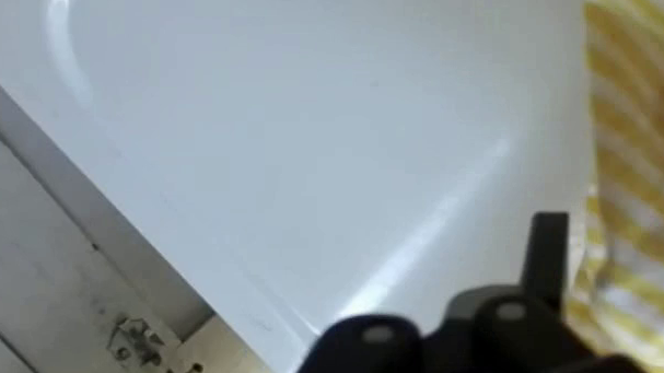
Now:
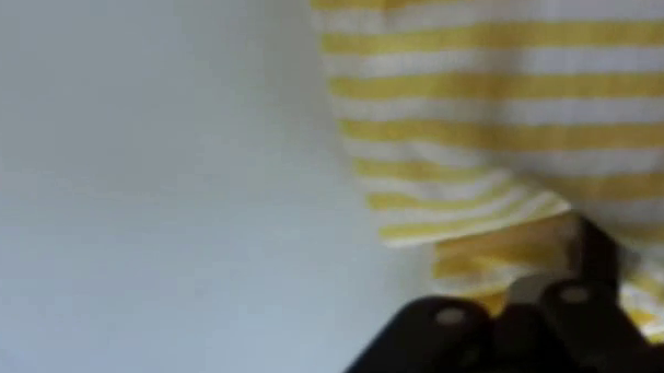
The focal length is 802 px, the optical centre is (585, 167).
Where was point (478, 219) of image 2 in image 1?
out of view
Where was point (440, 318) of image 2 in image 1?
on the gripper
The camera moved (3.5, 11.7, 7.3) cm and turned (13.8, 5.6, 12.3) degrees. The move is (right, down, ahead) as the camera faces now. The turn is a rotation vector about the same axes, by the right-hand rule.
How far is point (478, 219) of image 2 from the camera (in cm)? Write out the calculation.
Match in image 1: out of view, so can't triangulate
Depth ≈ 15.6 cm
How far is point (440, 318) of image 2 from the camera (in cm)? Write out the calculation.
Match in image 1: it moves with the camera, so can't triangulate
Depth ≈ 11.5 cm
